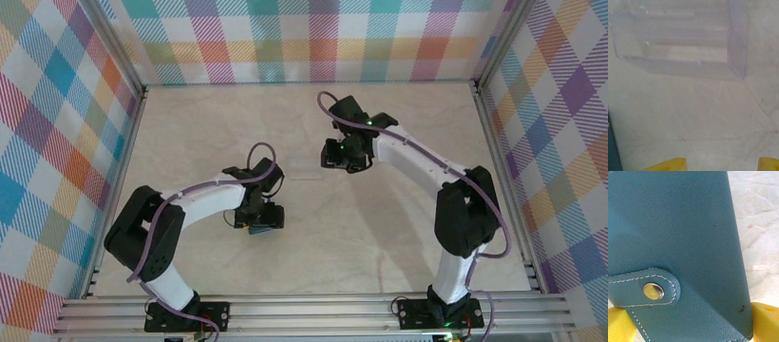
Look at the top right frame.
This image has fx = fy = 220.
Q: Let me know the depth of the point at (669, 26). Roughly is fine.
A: about 9 in
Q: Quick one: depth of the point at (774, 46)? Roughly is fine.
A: about 7 in
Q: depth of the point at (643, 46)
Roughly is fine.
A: about 9 in
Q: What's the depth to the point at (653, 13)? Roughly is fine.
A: about 9 in
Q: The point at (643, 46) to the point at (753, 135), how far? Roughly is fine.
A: about 6 in
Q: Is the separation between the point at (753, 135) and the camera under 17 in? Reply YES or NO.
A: YES
